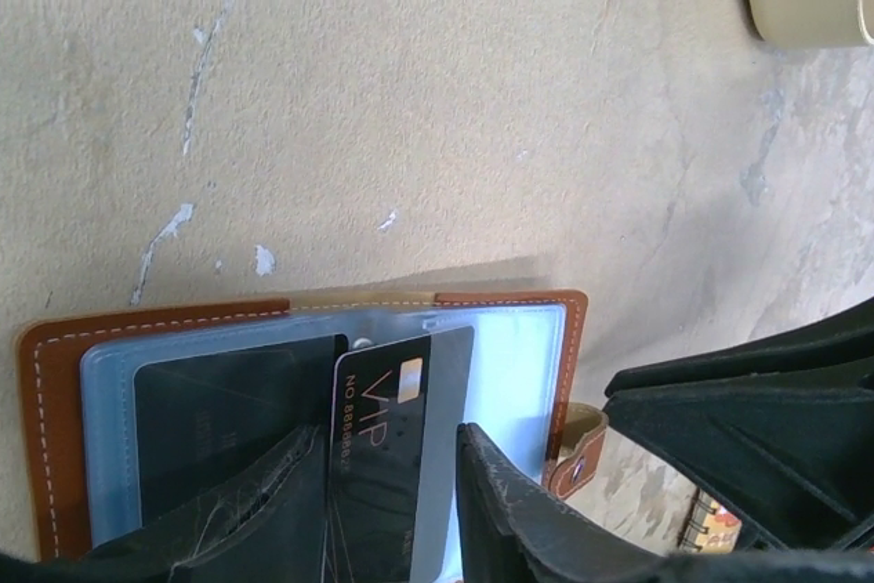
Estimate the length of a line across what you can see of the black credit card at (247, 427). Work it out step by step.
True size ≈ 4.3 cm
Edge pixels: (137, 444), (326, 415)
Size in the image = sqrt((326 - 137)^2 + (444 - 415)^2) = 191 px
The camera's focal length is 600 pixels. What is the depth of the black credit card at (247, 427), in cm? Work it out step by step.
Depth = focal length * true size / size in the image = 600 * 4.3 / 191 = 13.5 cm
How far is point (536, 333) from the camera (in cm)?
18.9
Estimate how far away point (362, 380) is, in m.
0.144
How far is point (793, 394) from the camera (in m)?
0.175
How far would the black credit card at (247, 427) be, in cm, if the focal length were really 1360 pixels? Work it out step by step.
Depth = focal length * true size / size in the image = 1360 * 4.3 / 191 = 30.6 cm
